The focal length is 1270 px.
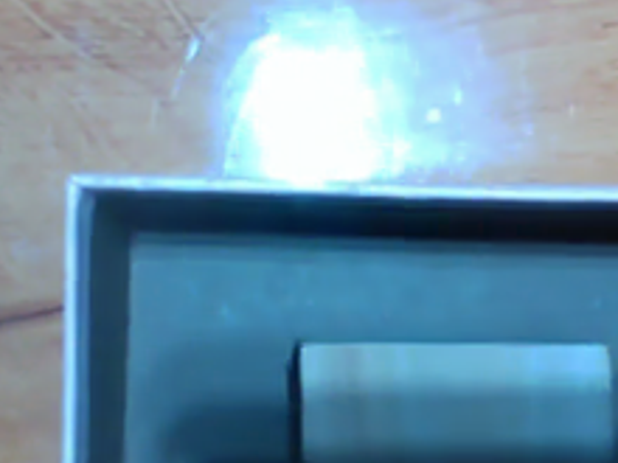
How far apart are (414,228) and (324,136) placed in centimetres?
3.6

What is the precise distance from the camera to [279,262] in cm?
29.7

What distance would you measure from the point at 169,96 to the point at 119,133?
1.5cm

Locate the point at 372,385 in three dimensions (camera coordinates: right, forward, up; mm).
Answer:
(12, 237, -29)

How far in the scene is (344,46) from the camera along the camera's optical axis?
1.003 feet

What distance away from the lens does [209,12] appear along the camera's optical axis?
30.5cm

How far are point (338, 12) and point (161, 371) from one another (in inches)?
3.76

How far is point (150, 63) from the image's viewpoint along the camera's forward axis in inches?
11.98

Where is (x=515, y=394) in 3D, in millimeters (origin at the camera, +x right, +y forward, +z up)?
(38, 237, -30)

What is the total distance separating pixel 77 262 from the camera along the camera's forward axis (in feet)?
0.752

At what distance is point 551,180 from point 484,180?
16 millimetres

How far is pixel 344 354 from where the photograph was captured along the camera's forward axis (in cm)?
23.7

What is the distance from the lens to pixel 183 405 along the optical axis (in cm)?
29.5

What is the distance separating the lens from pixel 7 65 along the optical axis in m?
0.303

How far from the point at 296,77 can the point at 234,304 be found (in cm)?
5.7

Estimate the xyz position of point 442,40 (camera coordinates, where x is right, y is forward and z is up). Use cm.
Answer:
(3.2, 30.6, 4.6)

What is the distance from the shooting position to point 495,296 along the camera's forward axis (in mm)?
298

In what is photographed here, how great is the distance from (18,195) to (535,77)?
12.7 cm
